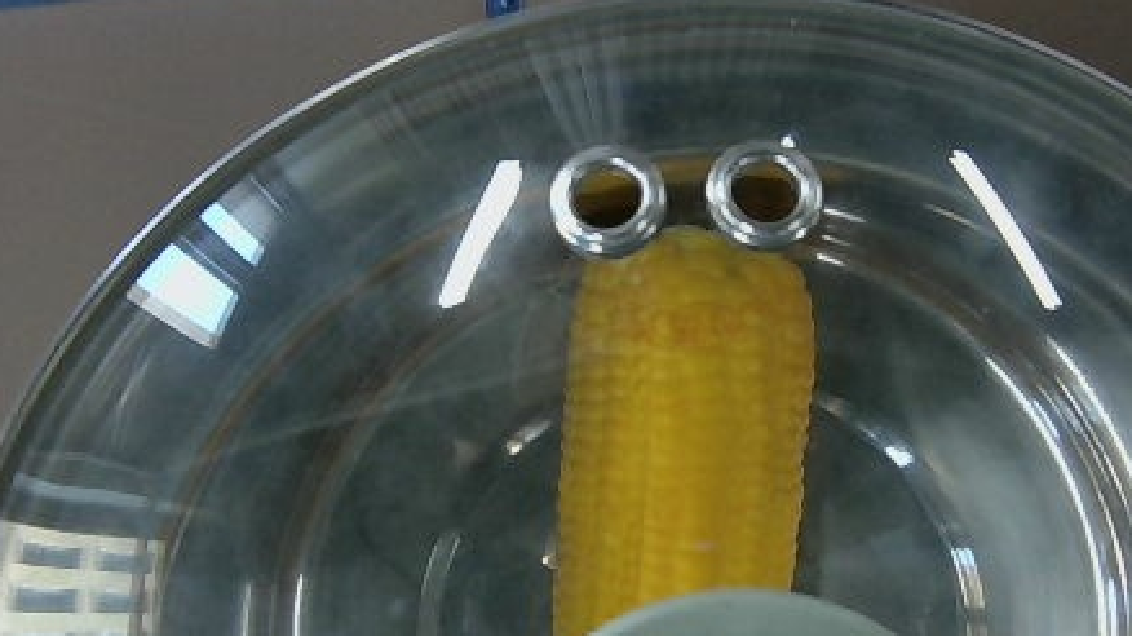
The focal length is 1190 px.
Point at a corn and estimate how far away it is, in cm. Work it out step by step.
Pixel: (691, 337)
Endpoints: (565, 435), (803, 451)
Size in pixels = √((803 - 565)² + (451 - 435)²) = 239 px
Real size ≈ 4.7 cm
Depth = focal length × real size / size in pixels = 1190 × 4.7 / 239 = 23.4 cm
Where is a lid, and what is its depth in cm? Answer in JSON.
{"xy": [1128, 466], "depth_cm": 23.9}
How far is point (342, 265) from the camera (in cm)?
23.1
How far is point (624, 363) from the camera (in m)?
0.23
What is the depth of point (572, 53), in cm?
21.2
